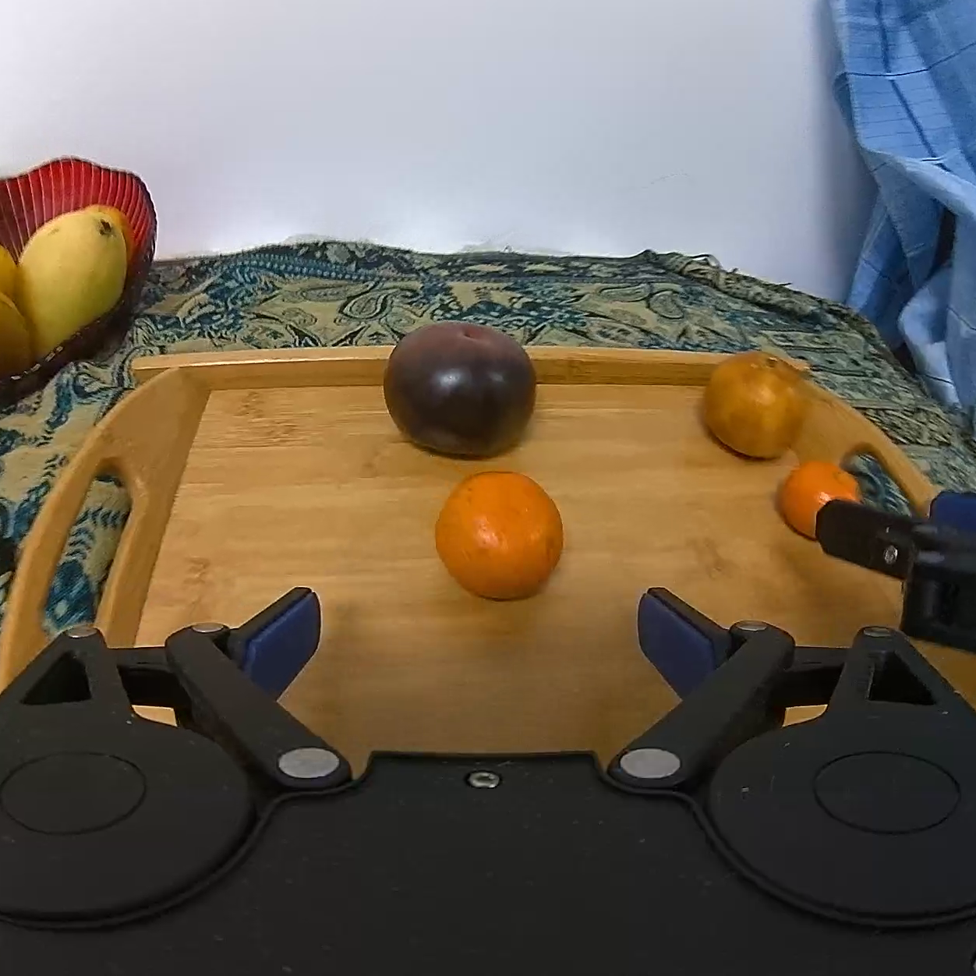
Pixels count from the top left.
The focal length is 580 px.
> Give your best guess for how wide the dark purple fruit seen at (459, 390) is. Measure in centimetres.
approximately 6.3 centimetres
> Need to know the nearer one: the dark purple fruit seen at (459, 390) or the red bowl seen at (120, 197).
the dark purple fruit
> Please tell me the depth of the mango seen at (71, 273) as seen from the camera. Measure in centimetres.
approximately 27.0 centimetres
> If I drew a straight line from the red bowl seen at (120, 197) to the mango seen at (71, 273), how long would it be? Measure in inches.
approximately 4.7 inches
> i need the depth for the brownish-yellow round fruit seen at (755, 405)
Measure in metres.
approximately 0.244 metres
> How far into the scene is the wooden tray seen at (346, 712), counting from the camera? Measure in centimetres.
approximately 16.1 centimetres
